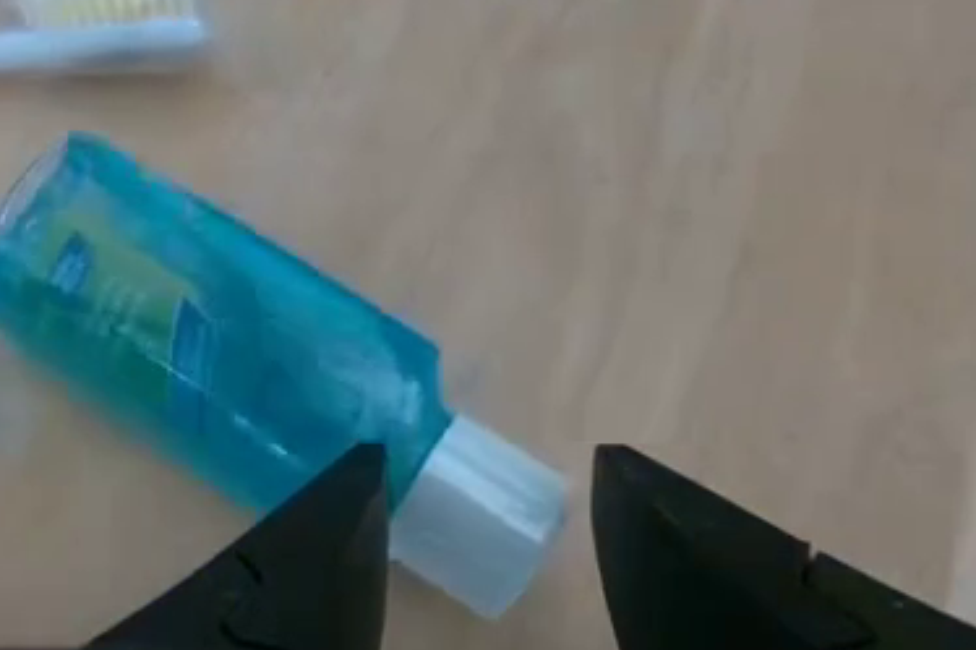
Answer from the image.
What distance along the pointing axis separates the jaws from the small teal toothpaste tube near (197, 356)?
Answer: 14 mm
In the end effector's frame, what's the up/down move from the current aim to the white cap near (486, 515)?
Answer: Down: 6 mm
Is the closest approach of the TCP's axis to the small teal toothpaste tube near (197, 356) within 20 mm?
A) Yes B) No
Answer: B) No
